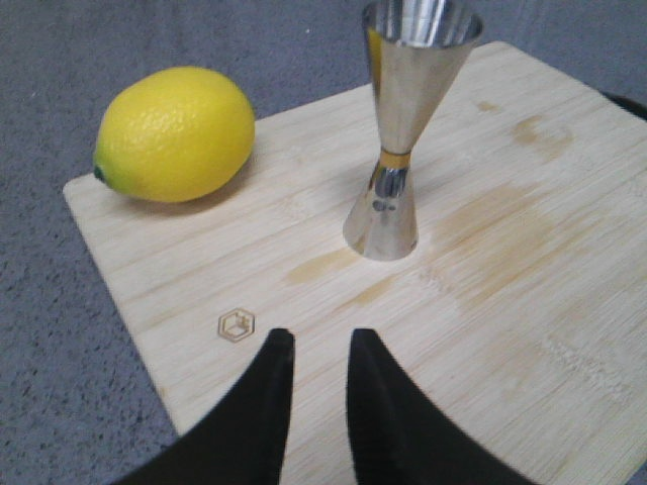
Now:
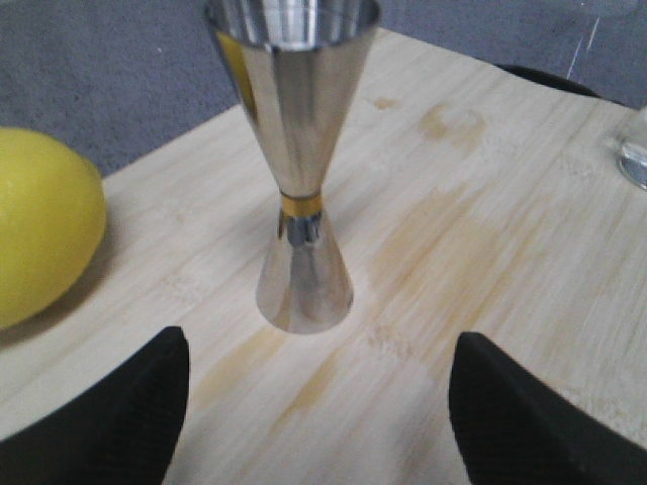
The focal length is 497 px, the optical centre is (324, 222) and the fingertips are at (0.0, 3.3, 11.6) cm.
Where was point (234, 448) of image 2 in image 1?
[307, 313]
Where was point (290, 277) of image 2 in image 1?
[372, 215]
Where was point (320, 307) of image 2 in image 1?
[389, 243]
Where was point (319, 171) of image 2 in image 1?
[412, 137]
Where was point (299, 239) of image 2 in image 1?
[385, 186]
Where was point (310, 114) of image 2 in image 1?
[415, 93]
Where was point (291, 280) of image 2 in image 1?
[372, 217]
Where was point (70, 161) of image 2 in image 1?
[239, 100]
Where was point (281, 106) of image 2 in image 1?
[397, 83]
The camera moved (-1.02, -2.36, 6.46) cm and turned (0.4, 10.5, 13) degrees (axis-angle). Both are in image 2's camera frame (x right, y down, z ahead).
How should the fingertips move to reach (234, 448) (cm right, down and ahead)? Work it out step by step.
In image 1: (307, 313)
Lens distortion: small
With the camera's turn undone = (307, 313) rotated by (-0.4, -10.5, -13) degrees = (237, 330)
Shift in y = 330 - 448 = -118 px
Pixels from centre = 330 - 222 = 108 px
Depth = (focal length · move down - pixels from centre · move ahead) / shift = (497 · (-2.36) - 108 · 6.46) / (-118) = (-1172.92 - 697.68) / (-118) = -1870.6 / (-118) = 15.9 cm
Right of the camera = (x - centre x) · depth / focal length = (234 - 324) · 15.9 / 497 = -2.9 cm
Down from the camera = (y - centre y) · depth / focal length = (448 - 222) · 15.9 / 497 = 7.2 cm
From the fingertips = (right, down, depth) - fingertips = (-2.9, 7.2, 15.9) - (0.0, 3.3, 11.6) = (-2.9, 3.9, 4.3) cm
Would closing now pinch that exact spot? no
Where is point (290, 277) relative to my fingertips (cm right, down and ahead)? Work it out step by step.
In image 1: (372, 215)
Lens distortion: small
With the camera's turn undone = (372, 215) rotated by (-0.4, -10.5, -13) degrees = (279, 218)
Shift in y = 218 - 277 = -59 px
Pixels from centre = 218 - 222 = -4 px
Depth = (focal length · move down - pixels from centre · move ahead) / shift = (497 · (-2.36) - (-4) · 6.46) / (-59) = (-1172.92 - (-25.84)) / (-59) = -1147.08 / (-59) = 19.4 cm
Right of the camera = (x - centre x) · depth / focal length = (290 - 324) · 19.4 / 497 = -1.3 cm
Down from the camera = (y - centre y) · depth / focal length = (277 - 222) · 19.4 / 497 = 2.1 cm
From the fingertips = (right, down, depth) - fingertips = (-1.3, 2.1, 19.4) - (0.0, 3.3, 11.6) = (-1.3, -1.2, 7.8) cm
Would closing now pinch that exact spot? no
